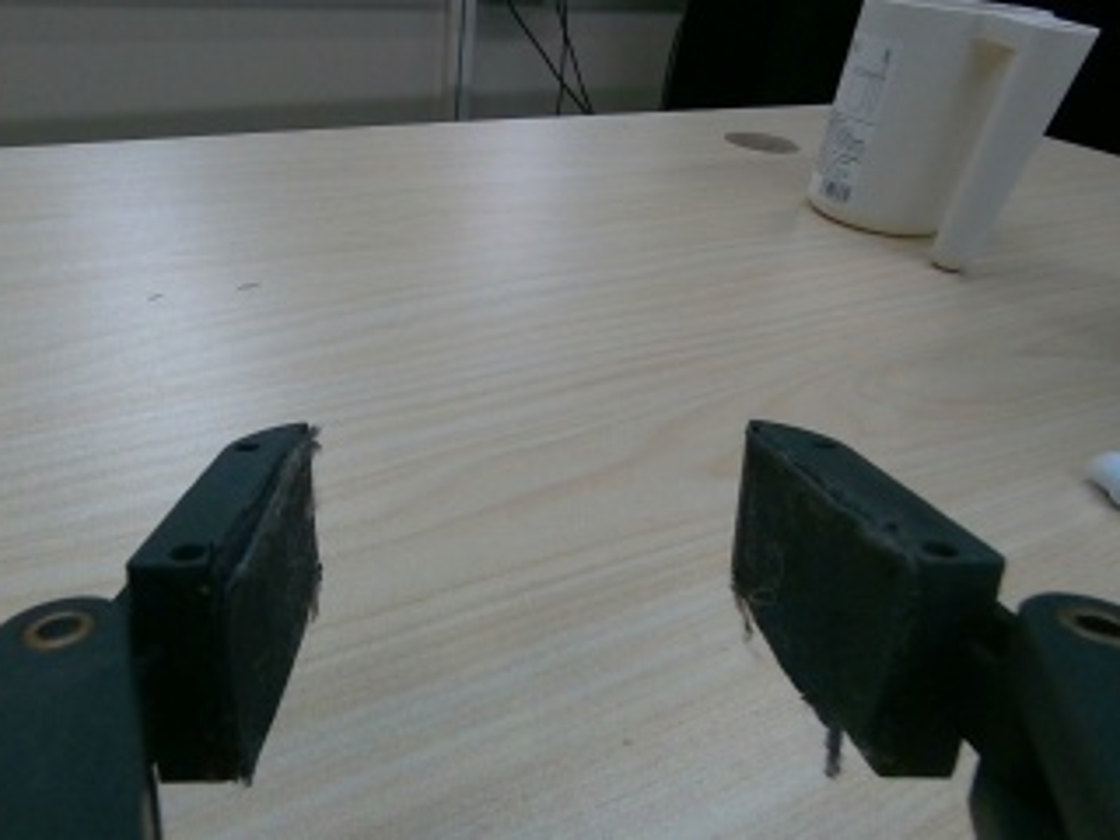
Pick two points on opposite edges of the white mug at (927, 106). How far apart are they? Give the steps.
Physical size ≈ 9.3 cm
Edges: (844, 68), (1035, 157)
Apparent size = √((1035 − 844)² + (157 − 68)²) = 211 px
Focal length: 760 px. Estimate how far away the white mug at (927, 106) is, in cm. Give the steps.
Depth = focal length × physical size / apparent size = 760 × 9.3 / 211 = 33.5 cm
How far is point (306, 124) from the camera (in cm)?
137.2
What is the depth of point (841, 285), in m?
0.33
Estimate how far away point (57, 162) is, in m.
0.37
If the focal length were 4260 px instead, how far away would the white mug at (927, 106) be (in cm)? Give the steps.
Depth = focal length × physical size / apparent size = 4260 × 9.3 / 211 = 187.8 cm
